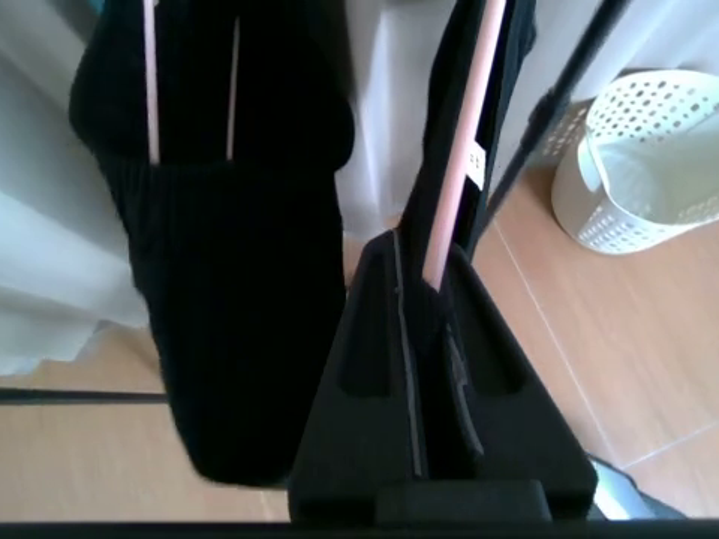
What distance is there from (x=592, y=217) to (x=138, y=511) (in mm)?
1307

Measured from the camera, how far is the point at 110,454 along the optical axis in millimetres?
1259

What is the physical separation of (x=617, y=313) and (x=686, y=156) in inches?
17.29

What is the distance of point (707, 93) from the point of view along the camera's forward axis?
1088mm

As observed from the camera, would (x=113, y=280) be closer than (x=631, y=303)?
Yes

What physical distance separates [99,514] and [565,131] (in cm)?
149.0

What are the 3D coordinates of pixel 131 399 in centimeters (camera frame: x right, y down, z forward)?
(-45.0, 25.6, 96.9)

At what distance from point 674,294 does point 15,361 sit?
171.4 centimetres

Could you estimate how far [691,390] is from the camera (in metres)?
1.197

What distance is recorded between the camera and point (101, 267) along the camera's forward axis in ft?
2.930

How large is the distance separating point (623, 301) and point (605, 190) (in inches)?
16.92

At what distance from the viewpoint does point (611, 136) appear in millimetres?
1306

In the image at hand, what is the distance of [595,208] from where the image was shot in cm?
108.2

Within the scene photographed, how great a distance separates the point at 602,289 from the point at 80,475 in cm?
144.7

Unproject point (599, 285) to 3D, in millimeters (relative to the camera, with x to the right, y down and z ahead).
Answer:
(651, 42, 1287)

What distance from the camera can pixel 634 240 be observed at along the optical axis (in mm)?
1128

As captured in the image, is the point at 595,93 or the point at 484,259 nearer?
the point at 595,93

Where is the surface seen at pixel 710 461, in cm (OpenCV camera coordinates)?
(85.9, 47.1, 114.5)

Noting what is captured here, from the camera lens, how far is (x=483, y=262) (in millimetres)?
1318

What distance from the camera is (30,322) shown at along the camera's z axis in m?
1.054
